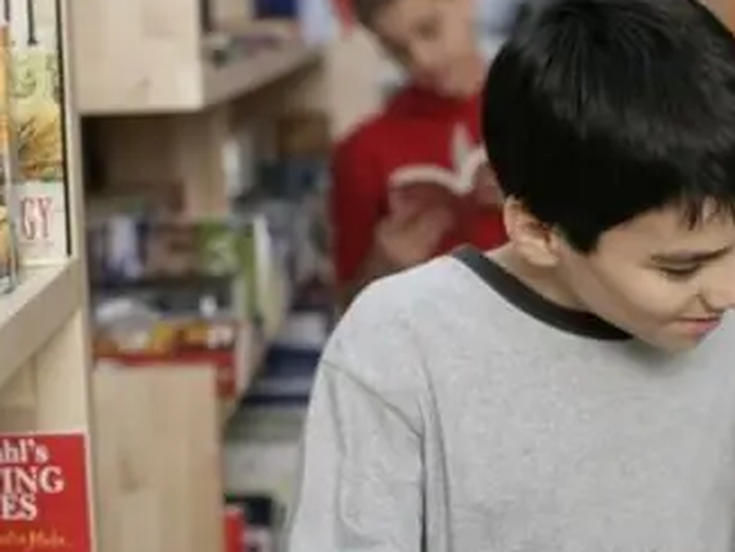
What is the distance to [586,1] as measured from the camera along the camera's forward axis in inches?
47.9

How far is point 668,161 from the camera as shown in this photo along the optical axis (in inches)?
45.1

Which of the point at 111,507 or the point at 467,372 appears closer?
the point at 467,372

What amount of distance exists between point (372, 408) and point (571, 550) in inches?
6.9

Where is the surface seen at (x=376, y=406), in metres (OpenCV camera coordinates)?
(0.01, 0.09, 1.21)

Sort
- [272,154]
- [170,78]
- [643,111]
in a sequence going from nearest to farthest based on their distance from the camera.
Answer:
1. [643,111]
2. [170,78]
3. [272,154]

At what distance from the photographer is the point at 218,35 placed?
3.01 metres

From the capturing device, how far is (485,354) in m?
1.23

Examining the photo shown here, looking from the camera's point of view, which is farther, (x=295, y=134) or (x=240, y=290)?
(x=295, y=134)

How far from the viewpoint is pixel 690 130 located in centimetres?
115

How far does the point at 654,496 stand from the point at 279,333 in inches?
83.9

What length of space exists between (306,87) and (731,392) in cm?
345

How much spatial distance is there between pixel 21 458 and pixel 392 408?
0.32 meters

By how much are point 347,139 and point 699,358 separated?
2.04m

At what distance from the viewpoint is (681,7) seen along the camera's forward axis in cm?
121

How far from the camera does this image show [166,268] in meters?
2.76

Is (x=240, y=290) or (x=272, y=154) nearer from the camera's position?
(x=240, y=290)

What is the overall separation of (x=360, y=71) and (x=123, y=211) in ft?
6.58

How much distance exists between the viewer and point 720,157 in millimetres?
1150

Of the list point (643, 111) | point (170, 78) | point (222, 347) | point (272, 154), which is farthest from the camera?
point (272, 154)

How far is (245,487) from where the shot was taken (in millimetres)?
2881

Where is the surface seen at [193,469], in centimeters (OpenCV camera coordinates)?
(-21, 23, 220)

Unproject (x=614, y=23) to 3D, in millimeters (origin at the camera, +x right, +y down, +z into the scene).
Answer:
(162, -166, 1191)
